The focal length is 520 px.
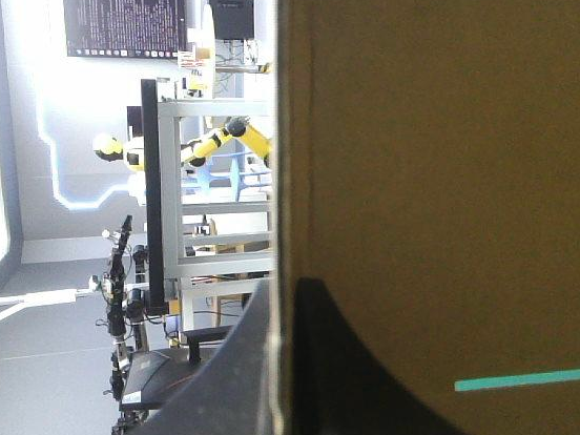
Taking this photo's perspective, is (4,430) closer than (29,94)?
Yes

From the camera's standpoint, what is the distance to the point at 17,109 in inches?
199.95

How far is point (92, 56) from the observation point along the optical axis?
16.550ft

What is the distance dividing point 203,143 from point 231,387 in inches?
143.32

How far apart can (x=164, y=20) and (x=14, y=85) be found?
1.577 meters

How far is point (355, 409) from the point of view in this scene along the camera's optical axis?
2.78 inches

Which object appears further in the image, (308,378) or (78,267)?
(78,267)

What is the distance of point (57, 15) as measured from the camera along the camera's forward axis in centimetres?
488.8

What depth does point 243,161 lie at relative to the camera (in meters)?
4.563

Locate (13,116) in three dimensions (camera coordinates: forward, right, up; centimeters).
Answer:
(509.7, -271.6, 100.0)

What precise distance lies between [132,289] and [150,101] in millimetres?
814

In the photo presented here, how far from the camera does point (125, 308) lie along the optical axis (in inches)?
82.98

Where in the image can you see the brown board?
(463, 165)

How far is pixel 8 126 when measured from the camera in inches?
201.53

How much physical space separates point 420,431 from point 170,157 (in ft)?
6.065

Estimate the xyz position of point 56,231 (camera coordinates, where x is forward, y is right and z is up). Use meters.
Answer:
(5.545, -2.462, -0.144)

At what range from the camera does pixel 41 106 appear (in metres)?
5.108

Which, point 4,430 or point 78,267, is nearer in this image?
point 4,430
